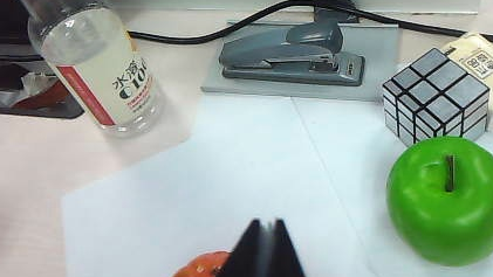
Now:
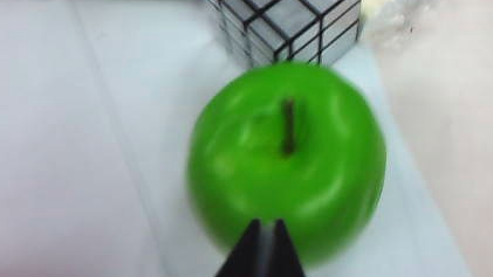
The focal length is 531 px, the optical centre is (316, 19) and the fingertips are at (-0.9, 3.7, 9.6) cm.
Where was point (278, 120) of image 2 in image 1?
[443, 167]
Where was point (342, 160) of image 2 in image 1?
[484, 194]
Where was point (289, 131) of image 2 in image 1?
[451, 174]
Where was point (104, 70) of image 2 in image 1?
[318, 144]
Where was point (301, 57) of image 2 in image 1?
[451, 136]
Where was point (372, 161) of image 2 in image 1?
out of view
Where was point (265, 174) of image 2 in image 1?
[437, 198]
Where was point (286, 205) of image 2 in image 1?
[451, 216]
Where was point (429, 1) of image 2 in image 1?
out of view
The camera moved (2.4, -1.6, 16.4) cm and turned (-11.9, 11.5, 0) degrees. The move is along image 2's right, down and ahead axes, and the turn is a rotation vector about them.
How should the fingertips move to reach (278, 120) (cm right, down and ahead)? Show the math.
Same point in image 1: (443, 167)
Lens distortion: small
With the camera's turn undone = (443, 167) rotated by (11.9, -11.5, 0) degrees = (331, 50)
Shift in y = 50 - 120 = -70 px
Pixels from centre = 50 - 19 = 31 px
Depth = (focal length × move down - pixels from centre × move ahead) / shift = (531 × (-1.6) - 31 × 16.4) / (-70) = (-849.6 - 508.4) / (-70) = -1358 / (-70) = 19.4 cm
Right of the camera = (x - centre x) × depth / focal length = (278 - 316) × 19.4 / 531 = -1.4 cm
Down from the camera = (y - centre y) × depth / focal length = (120 - 19) × 19.4 / 531 = 3.7 cm
From the fingertips = (right, down, depth) - fingertips = (-1.4, 3.7, 19.4) - (-0.9, 3.7, 9.6) = (-0.5, 0.0, 9.8) cm
Between the fingers? no
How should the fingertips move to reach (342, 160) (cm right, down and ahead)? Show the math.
Same point in image 1: (484, 194)
Lens distortion: small
With the camera's turn undone = (484, 194) rotated by (11.9, -11.5, 0) degrees = (367, 73)
Shift in y = 73 - 160 = -87 px
Pixels from centre = 73 - 19 = 54 px
Depth = (focal length × move down - pixels from centre × move ahead) / shift = (531 × (-1.6) - 54 × 16.4) / (-87) = (-849.6 - 885.6) / (-87) = -1735.2 / (-87) = 19.9 cm
Right of the camera = (x - centre x) × depth / focal length = (342 - 316) × 19.9 / 531 = 1.0 cm
Down from the camera = (y - centre y) × depth / focal length = (160 - 19) × 19.9 / 531 = 5.3 cm
From the fingertips = (right, down, depth) - fingertips = (1.0, 5.3, 19.9) - (-0.9, 3.7, 9.6) = (1.9, 1.6, 10.3) cm
Between the fingers? no
